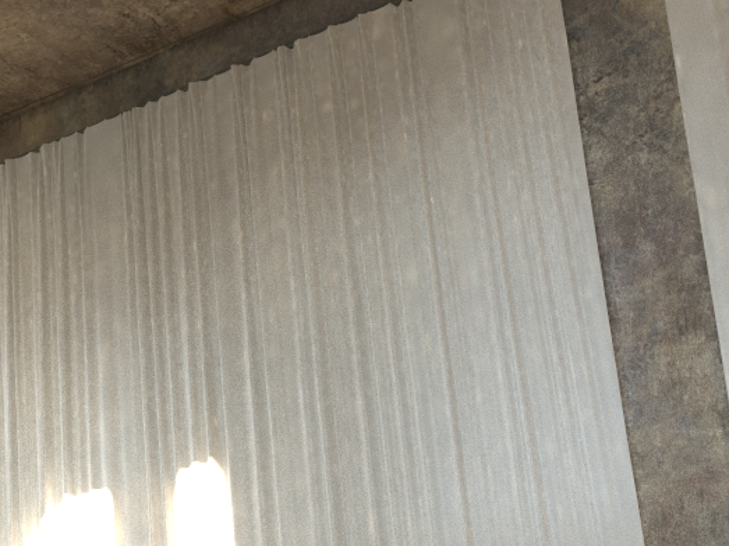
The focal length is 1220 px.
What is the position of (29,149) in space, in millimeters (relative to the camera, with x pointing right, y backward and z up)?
(-3950, -15400, 1405)

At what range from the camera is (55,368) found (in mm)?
13965

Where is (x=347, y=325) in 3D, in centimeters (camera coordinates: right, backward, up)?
(-16, -1213, -51)

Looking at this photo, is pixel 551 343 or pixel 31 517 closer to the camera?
pixel 551 343

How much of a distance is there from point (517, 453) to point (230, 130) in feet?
16.5

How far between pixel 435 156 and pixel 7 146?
603cm

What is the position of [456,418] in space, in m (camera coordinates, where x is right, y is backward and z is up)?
(0.84, -11.20, -1.33)

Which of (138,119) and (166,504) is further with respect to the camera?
(138,119)

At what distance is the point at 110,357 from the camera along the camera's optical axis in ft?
44.5

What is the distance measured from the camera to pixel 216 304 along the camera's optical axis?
42.7 feet

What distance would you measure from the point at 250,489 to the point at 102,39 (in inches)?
215

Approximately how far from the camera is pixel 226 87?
13866mm

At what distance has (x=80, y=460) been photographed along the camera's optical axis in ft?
43.8

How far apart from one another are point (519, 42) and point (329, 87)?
2.10 m

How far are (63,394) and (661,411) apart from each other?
6.71 metres

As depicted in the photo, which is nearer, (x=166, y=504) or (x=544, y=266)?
(x=544, y=266)

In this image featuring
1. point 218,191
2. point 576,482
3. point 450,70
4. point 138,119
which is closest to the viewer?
point 576,482

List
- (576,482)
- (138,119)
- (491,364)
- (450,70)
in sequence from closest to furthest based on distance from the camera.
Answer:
1. (576,482)
2. (491,364)
3. (450,70)
4. (138,119)

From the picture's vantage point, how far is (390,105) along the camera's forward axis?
1266 cm

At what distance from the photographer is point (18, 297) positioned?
573 inches

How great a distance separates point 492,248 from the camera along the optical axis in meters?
11.6

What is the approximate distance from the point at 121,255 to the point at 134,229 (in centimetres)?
33

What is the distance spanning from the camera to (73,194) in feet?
47.8
